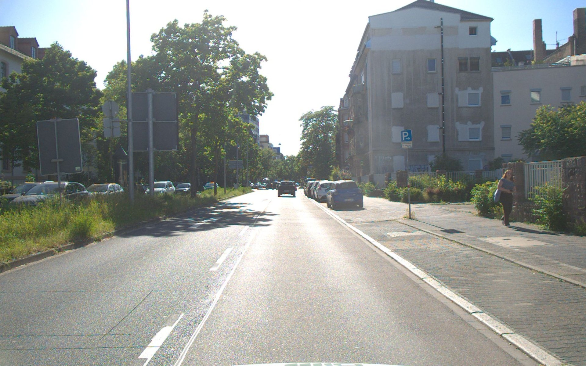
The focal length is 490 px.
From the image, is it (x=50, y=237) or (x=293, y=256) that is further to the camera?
(x=50, y=237)

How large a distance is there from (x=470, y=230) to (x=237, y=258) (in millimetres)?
7411

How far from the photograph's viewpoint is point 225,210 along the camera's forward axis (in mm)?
24974

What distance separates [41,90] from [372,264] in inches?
1388

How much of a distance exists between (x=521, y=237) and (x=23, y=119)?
1277 inches

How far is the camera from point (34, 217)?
10.5m

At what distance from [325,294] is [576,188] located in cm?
895

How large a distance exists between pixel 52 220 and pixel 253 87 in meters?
19.3

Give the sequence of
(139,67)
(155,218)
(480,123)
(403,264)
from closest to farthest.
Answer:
(403,264)
(155,218)
(139,67)
(480,123)

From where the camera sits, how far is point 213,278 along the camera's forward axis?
775 cm

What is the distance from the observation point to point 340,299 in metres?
6.40

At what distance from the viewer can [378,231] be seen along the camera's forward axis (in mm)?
15048

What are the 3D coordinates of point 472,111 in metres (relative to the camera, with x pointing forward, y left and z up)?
(54.88, -19.50, 7.29)

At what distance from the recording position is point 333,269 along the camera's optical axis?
344 inches

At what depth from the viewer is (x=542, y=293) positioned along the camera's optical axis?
665 cm

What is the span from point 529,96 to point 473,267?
51519 mm

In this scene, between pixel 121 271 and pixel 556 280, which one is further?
pixel 121 271

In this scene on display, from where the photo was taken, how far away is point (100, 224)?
13.6m

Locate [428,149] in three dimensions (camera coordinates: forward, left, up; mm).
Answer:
(54913, -14620, 3223)

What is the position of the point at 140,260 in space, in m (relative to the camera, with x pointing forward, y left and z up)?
(9.49, 3.03, -1.47)

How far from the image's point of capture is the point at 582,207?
1227 cm

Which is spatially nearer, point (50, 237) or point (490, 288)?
point (490, 288)

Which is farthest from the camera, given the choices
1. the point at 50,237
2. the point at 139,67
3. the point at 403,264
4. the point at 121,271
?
the point at 139,67
